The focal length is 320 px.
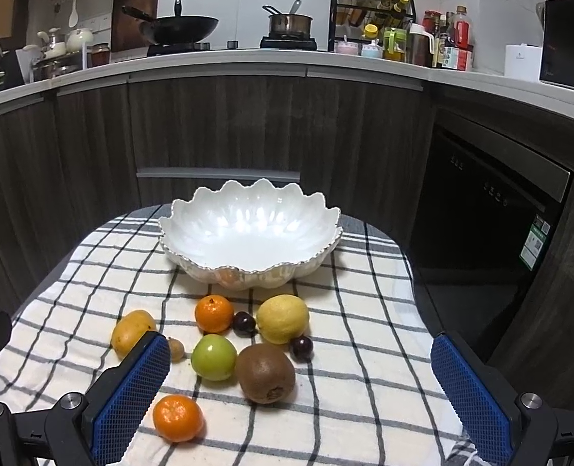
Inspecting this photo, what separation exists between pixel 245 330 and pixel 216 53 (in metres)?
0.808

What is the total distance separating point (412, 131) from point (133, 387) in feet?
3.313

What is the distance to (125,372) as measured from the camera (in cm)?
7.9

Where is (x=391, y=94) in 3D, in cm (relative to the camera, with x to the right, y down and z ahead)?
(31.2, -42.3, 86.1)

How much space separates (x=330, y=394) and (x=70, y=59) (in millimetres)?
1779

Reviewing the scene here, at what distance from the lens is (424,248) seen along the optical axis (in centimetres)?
92.9

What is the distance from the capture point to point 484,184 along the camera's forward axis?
57.2 centimetres

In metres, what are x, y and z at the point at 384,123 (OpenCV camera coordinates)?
(0.300, -0.340, 0.910)

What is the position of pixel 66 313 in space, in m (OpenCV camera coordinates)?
(-0.314, 0.111, 0.361)

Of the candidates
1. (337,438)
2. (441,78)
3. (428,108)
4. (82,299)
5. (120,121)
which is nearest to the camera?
(337,438)

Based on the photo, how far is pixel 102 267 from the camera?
0.462 m

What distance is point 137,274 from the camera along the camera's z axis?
456 millimetres

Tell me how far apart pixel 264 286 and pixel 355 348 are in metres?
0.140

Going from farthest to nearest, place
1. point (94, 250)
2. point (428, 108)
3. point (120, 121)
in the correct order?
point (120, 121), point (428, 108), point (94, 250)

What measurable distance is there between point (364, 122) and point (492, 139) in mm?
447

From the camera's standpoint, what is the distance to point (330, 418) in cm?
26.7

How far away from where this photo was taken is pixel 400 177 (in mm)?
989

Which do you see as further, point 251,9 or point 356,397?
point 251,9

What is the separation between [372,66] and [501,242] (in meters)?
0.608

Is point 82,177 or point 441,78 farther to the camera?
point 82,177

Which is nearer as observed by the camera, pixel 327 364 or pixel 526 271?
pixel 327 364

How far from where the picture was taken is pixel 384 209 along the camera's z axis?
1.053 metres

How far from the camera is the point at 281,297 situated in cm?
35.5
